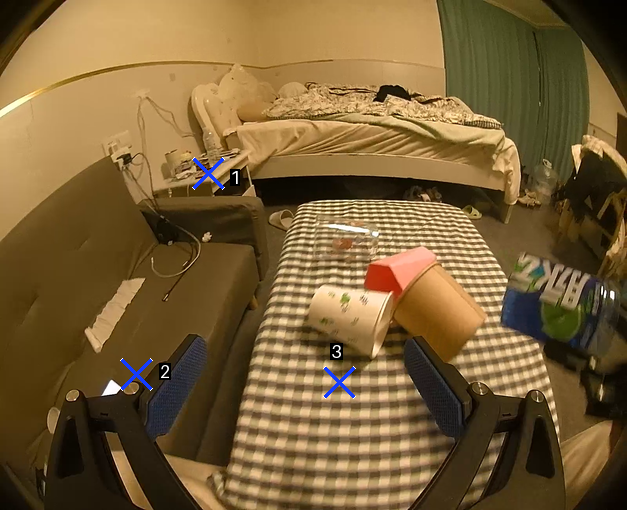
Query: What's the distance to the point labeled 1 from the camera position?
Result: Around 99.0cm.
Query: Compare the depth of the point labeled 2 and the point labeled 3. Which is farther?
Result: I think the point labeled 2.
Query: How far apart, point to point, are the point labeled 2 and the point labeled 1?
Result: Roughly 88.6cm.
